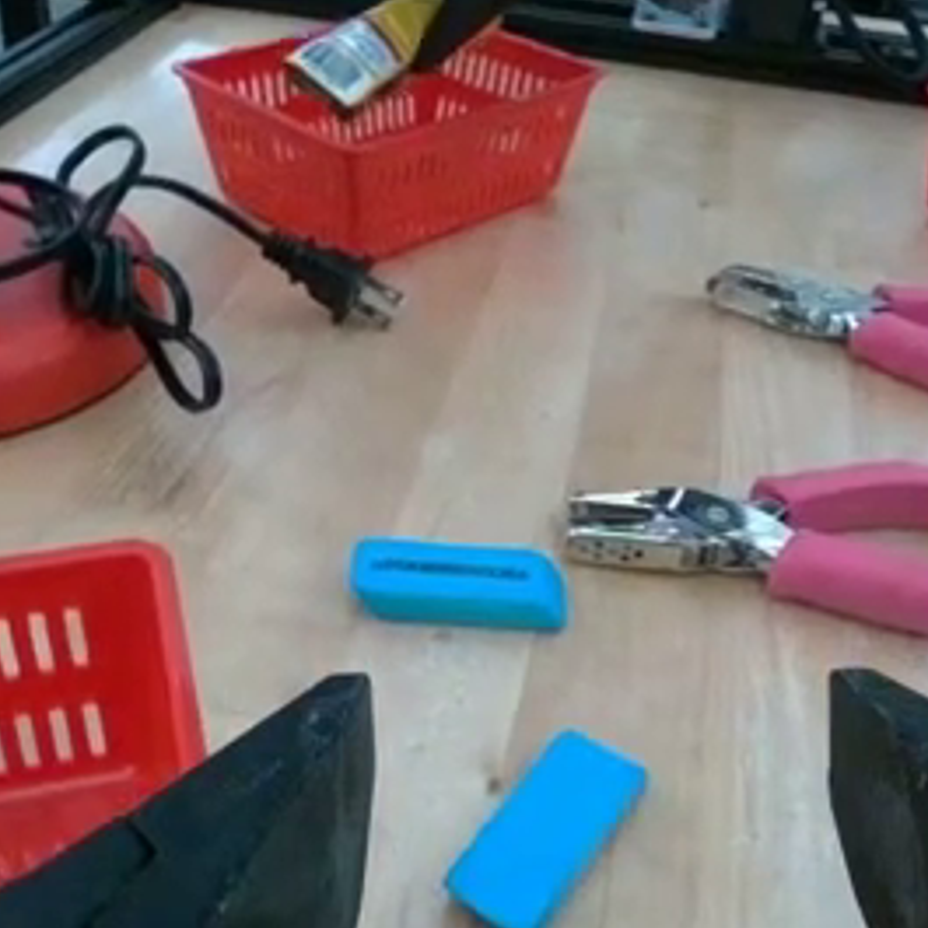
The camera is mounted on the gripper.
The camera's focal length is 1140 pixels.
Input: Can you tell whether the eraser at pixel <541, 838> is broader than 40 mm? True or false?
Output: false
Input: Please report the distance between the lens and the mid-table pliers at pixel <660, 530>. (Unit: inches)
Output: 13.1 in
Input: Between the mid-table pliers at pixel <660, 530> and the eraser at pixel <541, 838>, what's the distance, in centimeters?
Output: 11.3 cm
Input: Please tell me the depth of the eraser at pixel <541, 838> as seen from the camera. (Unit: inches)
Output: 9.9 in
